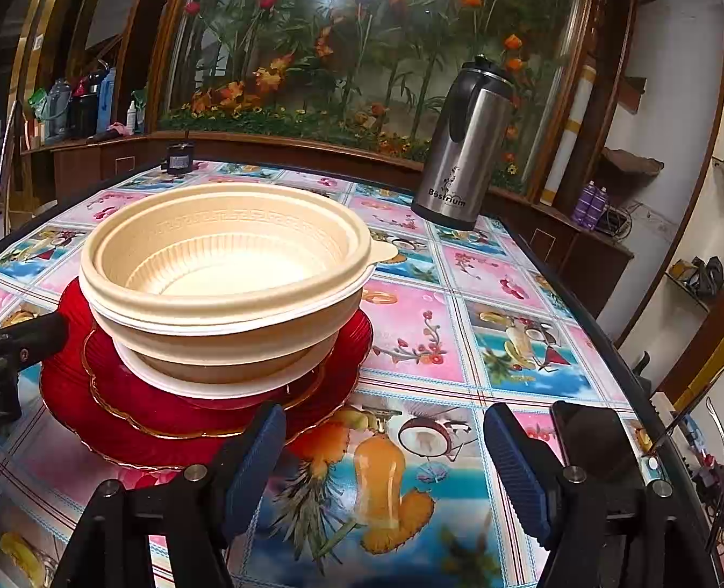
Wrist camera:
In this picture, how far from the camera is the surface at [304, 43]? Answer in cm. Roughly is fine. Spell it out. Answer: one hundred six centimetres
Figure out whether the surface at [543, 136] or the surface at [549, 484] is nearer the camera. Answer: the surface at [549, 484]
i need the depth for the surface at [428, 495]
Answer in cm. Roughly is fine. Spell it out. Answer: fifteen centimetres
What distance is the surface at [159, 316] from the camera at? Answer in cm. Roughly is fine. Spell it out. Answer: nine centimetres
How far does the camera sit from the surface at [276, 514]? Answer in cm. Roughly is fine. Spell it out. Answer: thirteen centimetres
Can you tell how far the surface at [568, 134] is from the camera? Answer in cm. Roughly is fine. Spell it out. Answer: one hundred twenty-three centimetres
